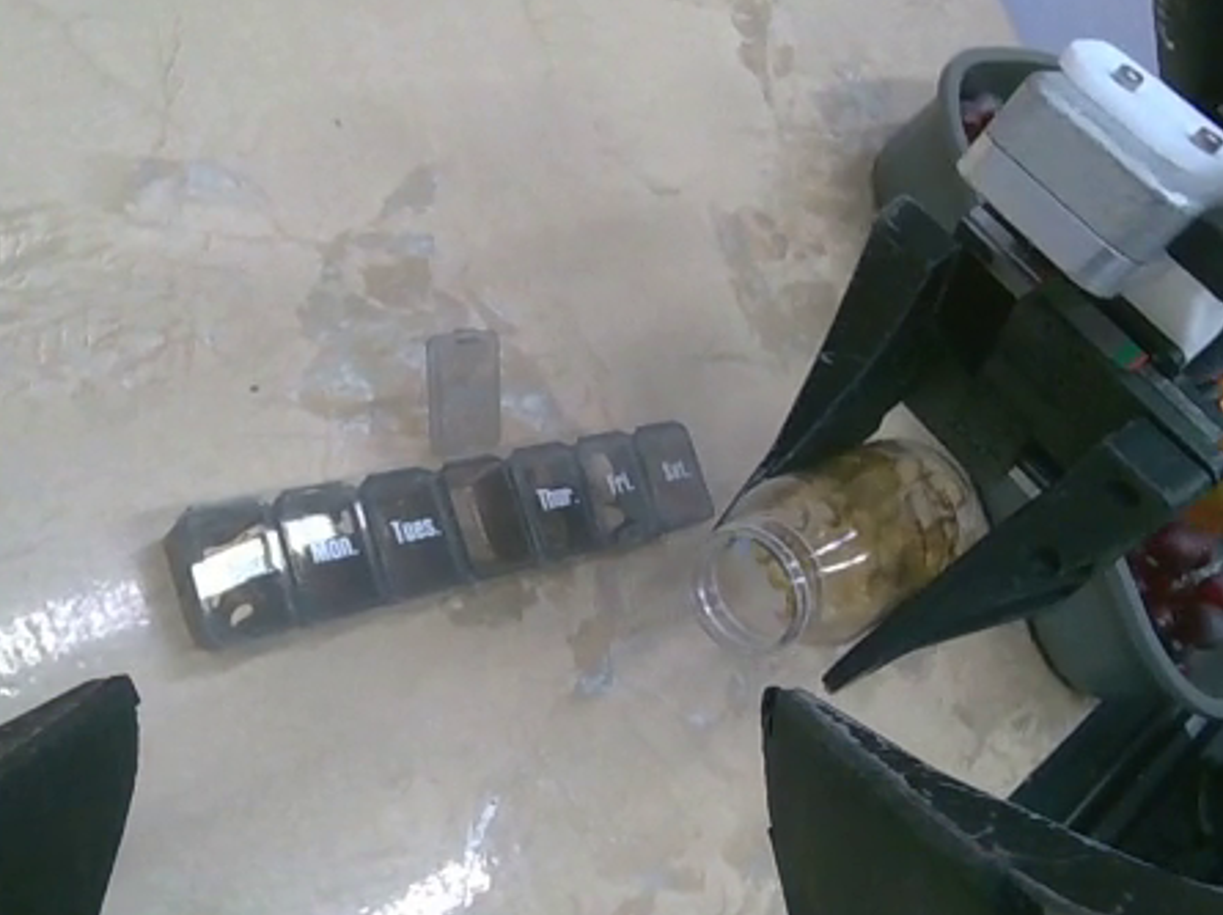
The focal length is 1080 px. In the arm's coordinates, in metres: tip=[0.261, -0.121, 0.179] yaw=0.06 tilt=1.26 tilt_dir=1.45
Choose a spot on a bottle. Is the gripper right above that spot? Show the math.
Bottle: at (820, 550)
Spot straight below the gripper: (152, 819)
Gap right in the image ≈ 0.140 m
Gap up in the image ≈ 0.066 m
Image right, in the arm's axes = (cos(yaw), sin(yaw)) = (cos(0.06), sin(0.06)) = (0.998, 0.060)
Image up, in the arm's axes = (-sin(yaw), cos(yaw)) = (-0.060, 0.998)
Move = gap right × image right + gap up × image up = 0.140 × (0.998, 0.060) + 0.066 × (-0.060, 0.998) = (0.136, 0.074) m
New position = tip + move = (0.261, -0.121) + (0.136, 0.074) = (0.397, -0.047) m
Length of the move = √(0.136² + 0.074²) = 0.155 m
Lined up (within 0.02 m)? 0.155 ≥ 0.02, so no
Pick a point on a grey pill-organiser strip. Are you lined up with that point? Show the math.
Grey pill-organiser strip: at (311, 556)
Spot straight below the gripper: (152, 819)
Gap right in the image ≈ 0.031 m
Gap up in the image ≈ 0.072 m
Image right, in the arm's axes = (cos(yaw), sin(yaw)) = (cos(0.06), sin(0.06)) = (0.998, 0.060)
Image up, in the arm's axes = (-sin(yaw), cos(yaw)) = (-0.060, 0.998)
Move = gap right × image right + gap up × image up = 0.031 × (0.998, 0.060) + 0.072 × (-0.060, 0.998) = (0.027, 0.074) m
New position = tip + move = (0.261, -0.121) + (0.027, 0.074) = (0.288, -0.047) m
Length of the move = √(0.027² + 0.074²) = 0.079 m
Lined up (within 0.02 m)? 0.079 ≥ 0.02, so no
